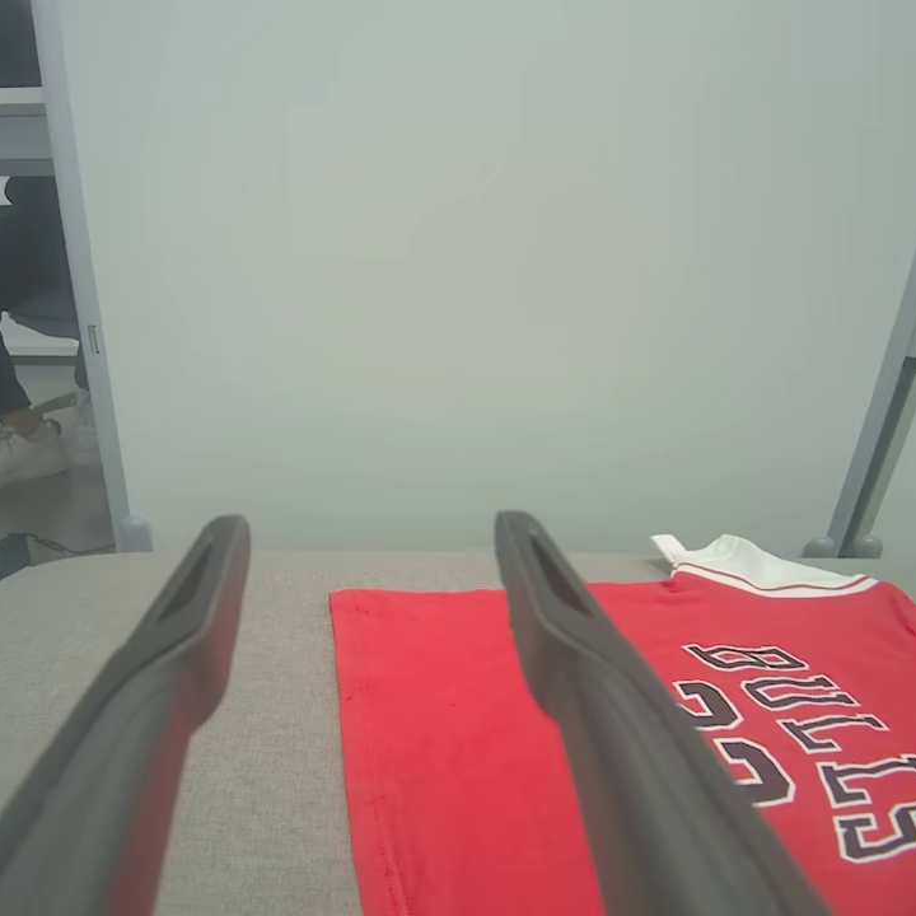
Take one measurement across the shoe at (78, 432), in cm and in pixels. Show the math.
Real size ≈ 19.4 cm
Edges: (73, 400), (85, 466)
Apparent size = √((85 - 73)² + (466 - 400)²) = 67 px
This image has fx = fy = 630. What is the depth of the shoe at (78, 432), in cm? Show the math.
Distance = focal length × real size / apparent size = 630 × 19.4 / 67 = 182.4 cm
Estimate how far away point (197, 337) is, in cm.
76.1
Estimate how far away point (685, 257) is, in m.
0.709
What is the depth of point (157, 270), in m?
0.732
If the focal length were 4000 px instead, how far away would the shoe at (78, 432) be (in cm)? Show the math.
Distance = focal length × real size / apparent size = 4000 × 19.4 / 67 = 1158.2 cm
